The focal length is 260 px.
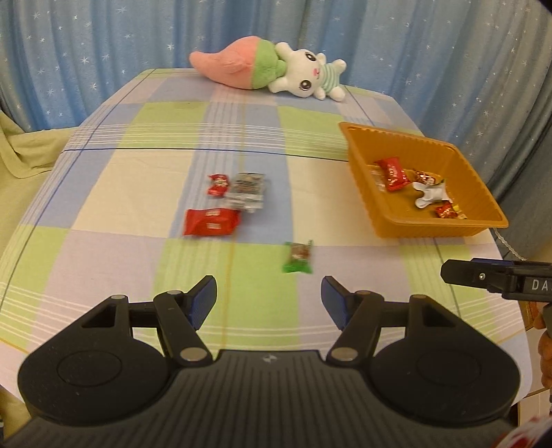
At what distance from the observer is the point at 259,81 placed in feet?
1.719

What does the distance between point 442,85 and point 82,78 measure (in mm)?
1363

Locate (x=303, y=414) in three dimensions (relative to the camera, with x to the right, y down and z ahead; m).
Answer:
(0.007, 0.040, 0.041)

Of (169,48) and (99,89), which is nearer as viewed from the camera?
(169,48)

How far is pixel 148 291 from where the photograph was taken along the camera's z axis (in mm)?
241

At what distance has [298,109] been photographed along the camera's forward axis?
53.0cm

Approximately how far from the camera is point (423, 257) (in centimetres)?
31.0

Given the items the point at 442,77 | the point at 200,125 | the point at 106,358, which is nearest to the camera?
the point at 106,358

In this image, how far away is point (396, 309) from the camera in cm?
8.6

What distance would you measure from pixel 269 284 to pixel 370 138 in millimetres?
298

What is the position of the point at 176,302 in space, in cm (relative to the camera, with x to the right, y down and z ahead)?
(-3.6, 3.2, 9.0)

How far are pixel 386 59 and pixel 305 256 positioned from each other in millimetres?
754

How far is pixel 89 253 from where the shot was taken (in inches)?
10.06

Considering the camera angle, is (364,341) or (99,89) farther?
(99,89)

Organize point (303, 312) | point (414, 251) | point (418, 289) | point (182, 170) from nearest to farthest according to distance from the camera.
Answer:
point (303, 312) < point (418, 289) < point (414, 251) < point (182, 170)

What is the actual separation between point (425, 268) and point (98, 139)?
1.934 ft

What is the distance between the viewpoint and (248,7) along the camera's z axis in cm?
61.2

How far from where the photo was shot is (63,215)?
0.925ft

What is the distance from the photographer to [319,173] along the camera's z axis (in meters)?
0.394

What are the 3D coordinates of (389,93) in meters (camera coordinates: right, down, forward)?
(0.414, -0.435, 0.749)

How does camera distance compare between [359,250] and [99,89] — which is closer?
[359,250]

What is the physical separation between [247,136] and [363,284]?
306mm

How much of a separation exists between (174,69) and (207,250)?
2.125 feet
